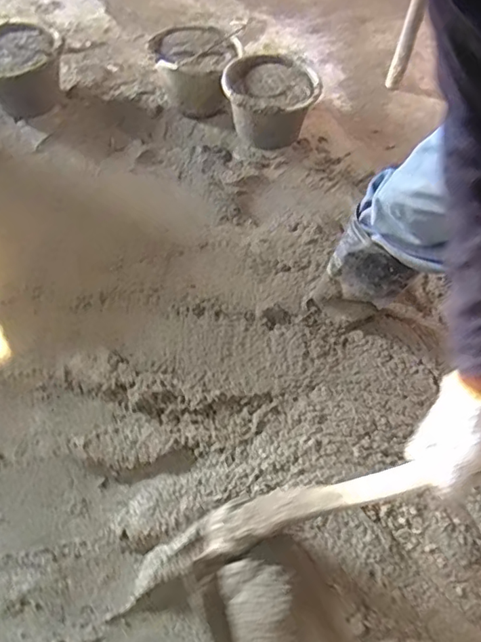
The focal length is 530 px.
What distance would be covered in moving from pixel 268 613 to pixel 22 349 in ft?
2.277

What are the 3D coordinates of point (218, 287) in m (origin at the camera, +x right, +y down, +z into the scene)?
(-0.044, -0.067, 1.057)

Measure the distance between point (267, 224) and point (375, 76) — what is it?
0.714 metres

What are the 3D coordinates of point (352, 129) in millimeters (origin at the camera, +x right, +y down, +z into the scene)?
(316, -538, 1502)

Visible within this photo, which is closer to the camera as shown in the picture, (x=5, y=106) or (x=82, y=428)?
(x=82, y=428)

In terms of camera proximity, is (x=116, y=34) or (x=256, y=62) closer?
(x=256, y=62)

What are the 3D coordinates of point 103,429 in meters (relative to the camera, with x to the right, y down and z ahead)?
(-0.240, 0.191, 0.925)

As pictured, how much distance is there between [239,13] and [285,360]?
1447 mm

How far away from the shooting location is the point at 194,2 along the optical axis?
73.80 inches

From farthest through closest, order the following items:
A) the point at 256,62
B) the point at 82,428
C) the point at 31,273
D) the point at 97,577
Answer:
the point at 256,62 > the point at 31,273 > the point at 82,428 > the point at 97,577

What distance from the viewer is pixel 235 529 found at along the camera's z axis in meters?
0.720

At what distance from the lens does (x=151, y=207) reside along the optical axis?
1309 mm

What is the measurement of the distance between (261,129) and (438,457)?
1.025 metres

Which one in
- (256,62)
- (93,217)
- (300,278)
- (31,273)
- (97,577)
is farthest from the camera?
(256,62)

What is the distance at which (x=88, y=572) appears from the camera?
0.845 metres

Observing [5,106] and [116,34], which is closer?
[5,106]

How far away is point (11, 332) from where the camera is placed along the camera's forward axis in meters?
1.092

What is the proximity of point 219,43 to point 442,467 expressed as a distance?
1.322m

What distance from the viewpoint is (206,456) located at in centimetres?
86.9

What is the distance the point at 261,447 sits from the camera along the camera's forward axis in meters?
0.865

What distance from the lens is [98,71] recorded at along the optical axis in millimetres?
1634

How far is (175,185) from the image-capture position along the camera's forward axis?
133.8cm

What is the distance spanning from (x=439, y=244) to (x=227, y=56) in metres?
0.958
